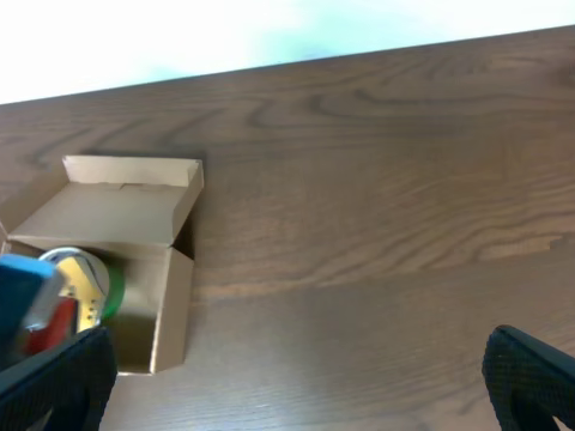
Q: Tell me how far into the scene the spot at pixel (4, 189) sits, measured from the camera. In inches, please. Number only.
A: 23
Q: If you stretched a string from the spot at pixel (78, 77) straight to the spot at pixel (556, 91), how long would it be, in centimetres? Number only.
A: 73
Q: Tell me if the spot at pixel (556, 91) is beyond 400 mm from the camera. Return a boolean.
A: true
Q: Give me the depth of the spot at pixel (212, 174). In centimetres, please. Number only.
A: 57
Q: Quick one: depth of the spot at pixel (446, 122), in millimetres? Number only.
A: 576
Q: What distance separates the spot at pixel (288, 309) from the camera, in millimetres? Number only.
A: 510
